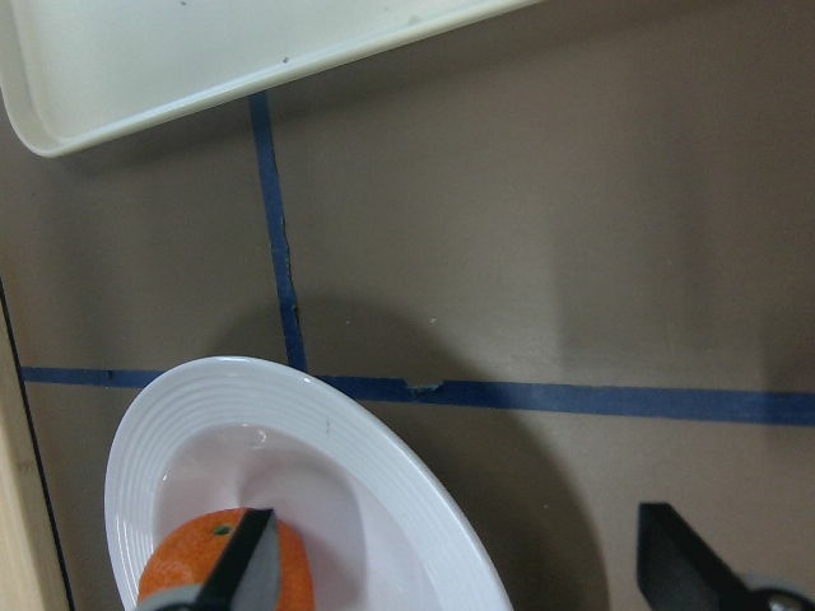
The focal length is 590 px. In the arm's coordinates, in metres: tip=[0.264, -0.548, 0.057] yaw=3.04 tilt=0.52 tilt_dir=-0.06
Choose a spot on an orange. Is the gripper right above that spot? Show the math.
Orange: at (185, 559)
Where the gripper would land: (524, 447)
Error right in the picture ≈ -0.119 m
Error up in the picture ≈ -0.047 m
Picture right, in the arm's axes = (cos(yaw), sin(yaw)) = (cos(3.04), sin(3.04)) = (-0.995, 0.101)
Picture up, in the arm's axes = (-sin(yaw), cos(yaw)) = (-0.101, -0.995)
Move = error right × picture right + error up × picture up = -0.119 × (-0.995, 0.101) + (-0.047) × (-0.101, -0.995) = (0.123, 0.035) m
Target = tip + move = (0.264, -0.548) + (0.123, 0.035) = (0.387, -0.513) m
Distance to move = √(0.123² + 0.035²) = 0.128 m
Lined up (within 0.02 m)? 0.128 ≥ 0.02, so no
